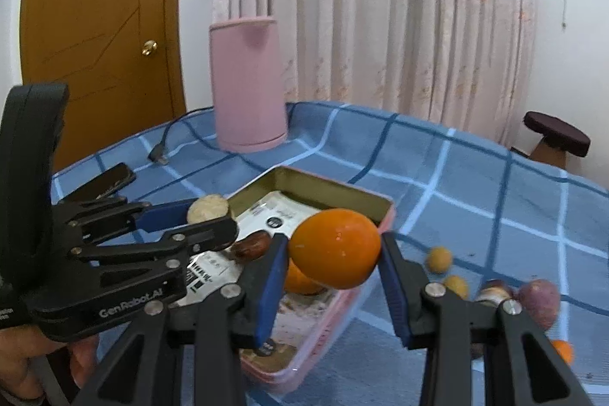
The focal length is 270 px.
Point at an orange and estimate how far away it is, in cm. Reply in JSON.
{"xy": [335, 247], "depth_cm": 9.8}
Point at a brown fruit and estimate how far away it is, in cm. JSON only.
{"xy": [248, 249], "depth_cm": 21.7}
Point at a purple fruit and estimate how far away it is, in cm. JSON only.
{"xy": [539, 296], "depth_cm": 14.5}
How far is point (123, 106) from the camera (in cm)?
83.2
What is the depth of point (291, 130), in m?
0.516
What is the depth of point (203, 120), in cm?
52.1
